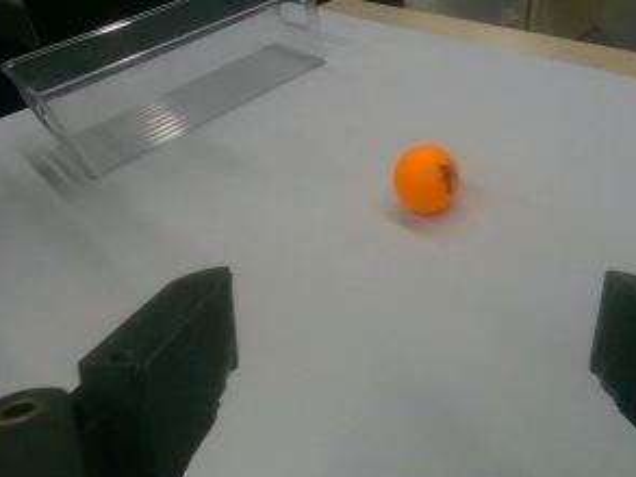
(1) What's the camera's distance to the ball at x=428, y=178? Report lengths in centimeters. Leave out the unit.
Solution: 27.3
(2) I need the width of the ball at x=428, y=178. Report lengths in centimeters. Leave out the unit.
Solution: 3.8
